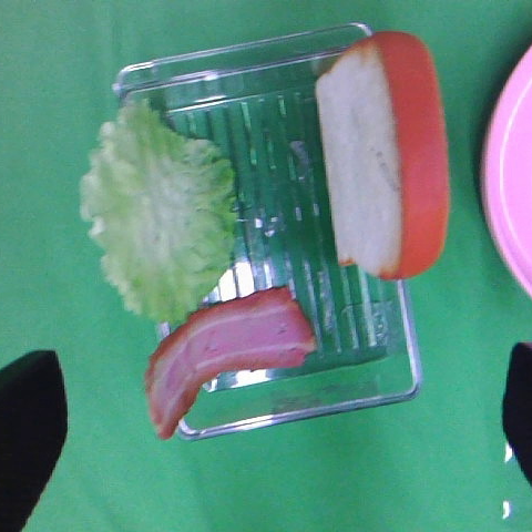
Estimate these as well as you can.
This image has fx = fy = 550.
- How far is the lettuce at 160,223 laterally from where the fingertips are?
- The lateral move that lines the hand up with the lettuce at 160,223 is 7 cm to the left.
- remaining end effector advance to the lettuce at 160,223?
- The lettuce at 160,223 lies ahead of the gripper tips, along the gripper axis, by 18 cm.
